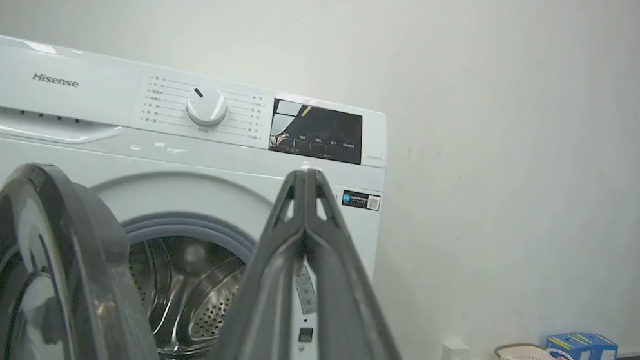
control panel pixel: x=98, y=92
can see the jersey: no
